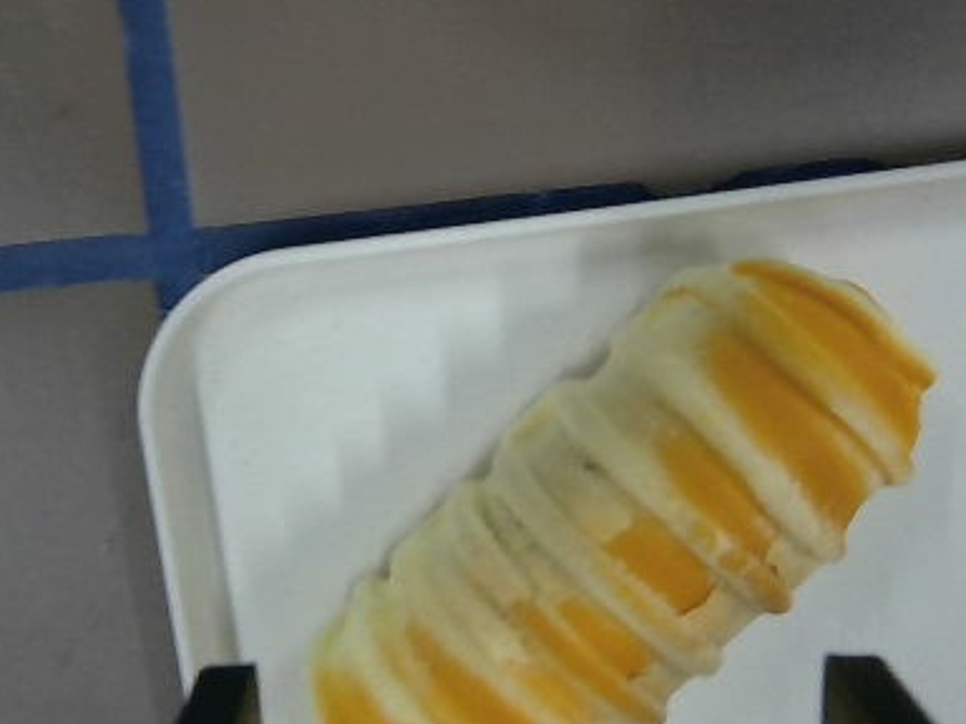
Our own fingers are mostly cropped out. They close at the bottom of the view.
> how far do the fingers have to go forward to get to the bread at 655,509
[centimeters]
6.2 centimeters
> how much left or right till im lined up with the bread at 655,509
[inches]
1.0 inches right
